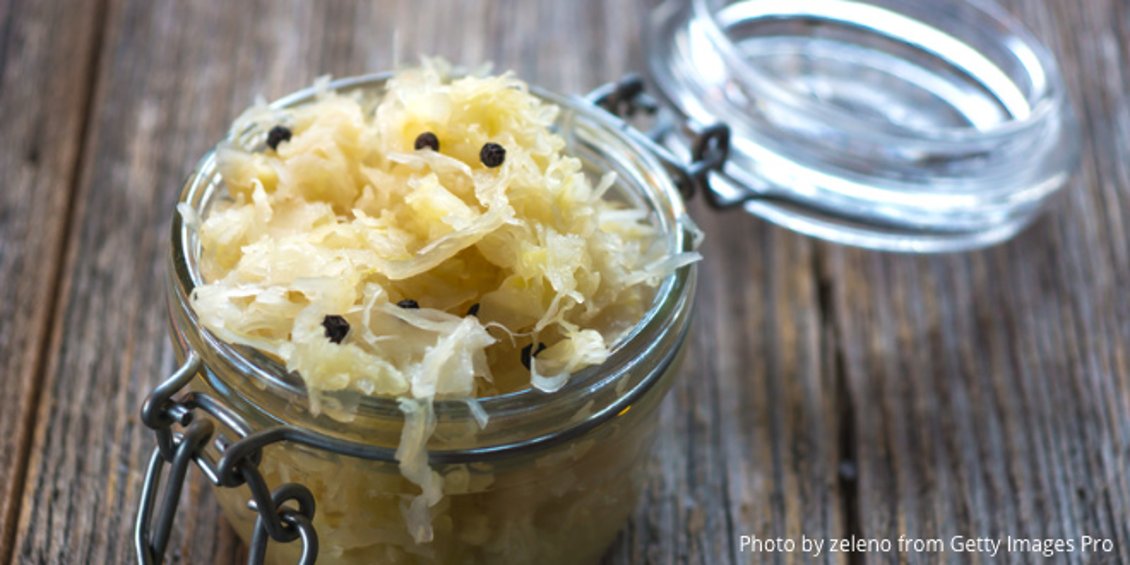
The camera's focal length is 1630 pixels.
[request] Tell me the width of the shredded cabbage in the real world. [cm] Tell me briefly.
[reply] About 7.8 cm, judging by the image.
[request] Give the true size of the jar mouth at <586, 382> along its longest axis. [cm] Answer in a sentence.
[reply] My estimate is 8.5 cm.
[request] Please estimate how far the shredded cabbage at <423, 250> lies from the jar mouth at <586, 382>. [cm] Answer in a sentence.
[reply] It's about 3.2 cm.
